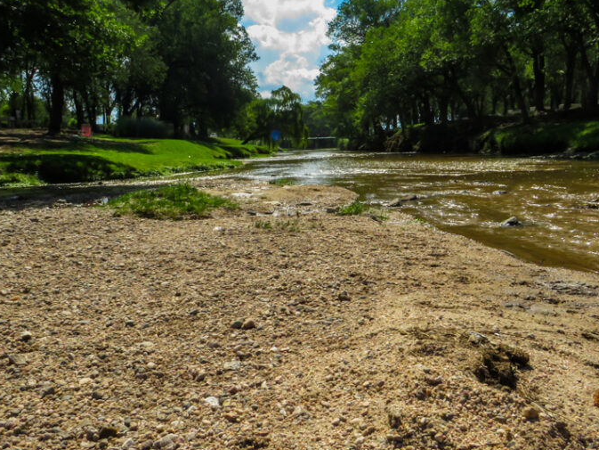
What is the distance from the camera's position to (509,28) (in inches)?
1329

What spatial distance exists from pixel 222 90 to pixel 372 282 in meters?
50.4

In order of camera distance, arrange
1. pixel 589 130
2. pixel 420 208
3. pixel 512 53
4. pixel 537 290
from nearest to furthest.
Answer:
pixel 537 290
pixel 420 208
pixel 589 130
pixel 512 53

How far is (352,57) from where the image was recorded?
69.3 metres

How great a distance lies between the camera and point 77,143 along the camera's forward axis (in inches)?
1156

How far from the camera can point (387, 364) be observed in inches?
128

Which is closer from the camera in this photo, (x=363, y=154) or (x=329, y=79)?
(x=363, y=154)

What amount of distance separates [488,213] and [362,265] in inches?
234

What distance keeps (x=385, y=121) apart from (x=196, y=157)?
134ft

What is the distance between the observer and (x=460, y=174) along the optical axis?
2047cm

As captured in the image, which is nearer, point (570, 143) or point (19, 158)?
point (19, 158)

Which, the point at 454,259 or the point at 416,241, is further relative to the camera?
the point at 416,241

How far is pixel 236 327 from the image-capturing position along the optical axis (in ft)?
13.5

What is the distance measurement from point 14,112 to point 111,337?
87.1 metres

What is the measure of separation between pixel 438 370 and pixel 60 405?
2384mm

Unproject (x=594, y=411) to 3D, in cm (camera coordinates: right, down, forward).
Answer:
(171, 107, 281)

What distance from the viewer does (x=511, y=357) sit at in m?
3.37

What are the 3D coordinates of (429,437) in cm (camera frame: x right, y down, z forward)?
(68, 112, 254)

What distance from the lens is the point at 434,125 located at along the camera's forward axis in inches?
1935

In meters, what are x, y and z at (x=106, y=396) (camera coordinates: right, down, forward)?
(-1.24, 1.10, 3.02)

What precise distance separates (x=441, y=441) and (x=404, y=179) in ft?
57.8

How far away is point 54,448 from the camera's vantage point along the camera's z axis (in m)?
2.53

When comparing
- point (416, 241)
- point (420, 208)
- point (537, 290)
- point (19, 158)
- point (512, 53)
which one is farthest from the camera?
point (512, 53)
